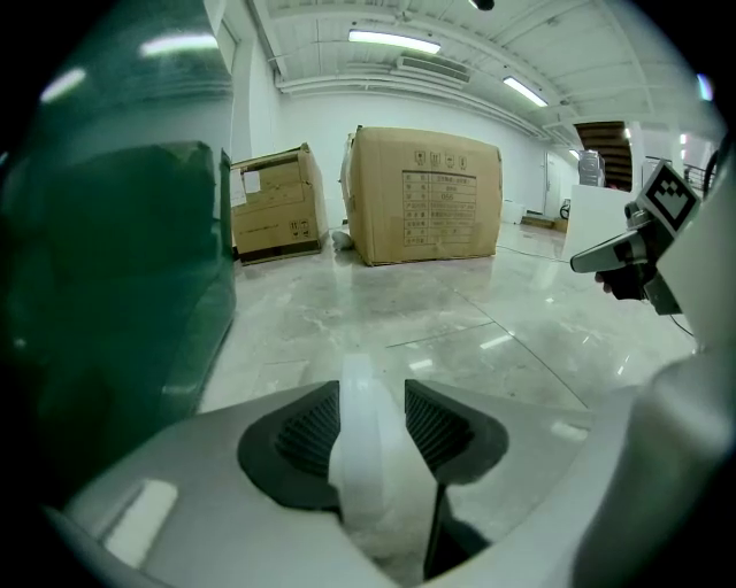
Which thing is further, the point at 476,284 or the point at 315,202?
the point at 315,202

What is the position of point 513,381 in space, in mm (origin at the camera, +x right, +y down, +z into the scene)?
(175, 103, 164)

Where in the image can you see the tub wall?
(116, 298)

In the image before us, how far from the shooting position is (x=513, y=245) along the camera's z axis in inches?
32.22

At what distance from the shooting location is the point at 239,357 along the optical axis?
228mm

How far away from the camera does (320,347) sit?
25.0 centimetres

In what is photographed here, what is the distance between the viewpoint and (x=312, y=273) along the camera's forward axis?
0.564 metres

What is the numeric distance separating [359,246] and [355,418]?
0.609 meters

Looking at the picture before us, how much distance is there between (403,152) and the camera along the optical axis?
0.420 m

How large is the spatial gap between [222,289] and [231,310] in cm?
5.5

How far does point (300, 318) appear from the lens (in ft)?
1.061

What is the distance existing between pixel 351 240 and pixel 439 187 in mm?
505

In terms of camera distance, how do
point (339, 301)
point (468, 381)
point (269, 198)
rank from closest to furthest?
point (468, 381) → point (339, 301) → point (269, 198)

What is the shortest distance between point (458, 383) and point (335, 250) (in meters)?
0.817

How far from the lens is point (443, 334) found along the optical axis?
0.844ft

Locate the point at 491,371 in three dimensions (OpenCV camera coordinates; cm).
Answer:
(15.5, 9.4, 18.5)

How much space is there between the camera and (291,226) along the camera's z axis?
2.542 ft

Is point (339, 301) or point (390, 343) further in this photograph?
point (339, 301)
